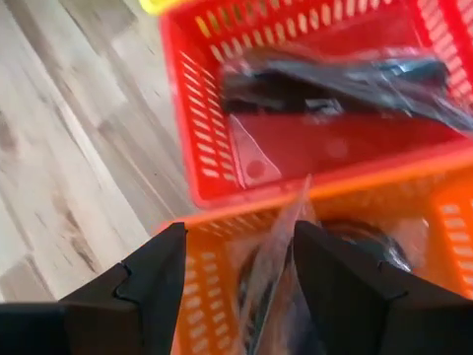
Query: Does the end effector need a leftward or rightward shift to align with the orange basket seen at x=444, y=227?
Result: right
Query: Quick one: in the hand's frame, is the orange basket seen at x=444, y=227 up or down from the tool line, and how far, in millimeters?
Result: 26 mm down
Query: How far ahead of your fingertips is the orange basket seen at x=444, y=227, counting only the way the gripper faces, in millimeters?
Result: 49 mm
